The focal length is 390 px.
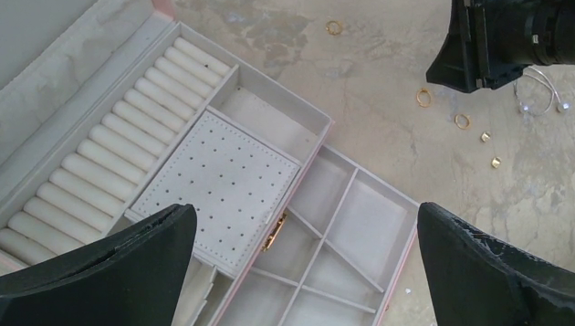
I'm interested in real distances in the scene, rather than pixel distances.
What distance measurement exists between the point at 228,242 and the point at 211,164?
0.065 metres

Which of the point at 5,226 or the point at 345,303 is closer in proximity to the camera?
the point at 5,226

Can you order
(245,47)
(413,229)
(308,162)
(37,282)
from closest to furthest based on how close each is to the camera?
(37,282) → (308,162) → (413,229) → (245,47)

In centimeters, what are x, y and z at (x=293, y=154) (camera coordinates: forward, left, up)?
(38.2, -0.7, 0.8)

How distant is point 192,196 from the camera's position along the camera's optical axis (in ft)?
1.056

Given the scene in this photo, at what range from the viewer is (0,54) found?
25.2cm

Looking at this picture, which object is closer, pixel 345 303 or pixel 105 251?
pixel 105 251

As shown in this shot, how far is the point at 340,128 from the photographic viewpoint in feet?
1.473

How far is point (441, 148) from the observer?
46.8cm

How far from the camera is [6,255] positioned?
284 millimetres

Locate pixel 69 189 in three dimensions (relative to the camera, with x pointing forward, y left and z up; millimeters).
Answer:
(313, 164, -20)

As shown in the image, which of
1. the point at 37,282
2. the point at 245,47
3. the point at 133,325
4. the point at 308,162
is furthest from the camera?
the point at 245,47

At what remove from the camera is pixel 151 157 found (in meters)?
0.331

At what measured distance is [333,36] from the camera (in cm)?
48.4

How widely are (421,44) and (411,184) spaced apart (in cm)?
20.0

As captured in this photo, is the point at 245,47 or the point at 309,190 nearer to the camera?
the point at 309,190

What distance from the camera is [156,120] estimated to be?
0.343 meters

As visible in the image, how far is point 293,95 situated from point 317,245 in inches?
5.60

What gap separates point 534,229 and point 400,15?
329 mm

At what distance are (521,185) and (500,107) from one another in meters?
0.110

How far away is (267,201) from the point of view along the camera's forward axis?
33.2 centimetres

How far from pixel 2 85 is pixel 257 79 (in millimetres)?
186

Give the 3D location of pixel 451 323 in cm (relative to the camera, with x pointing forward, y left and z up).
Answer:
(10.8, -4.6, -4.5)
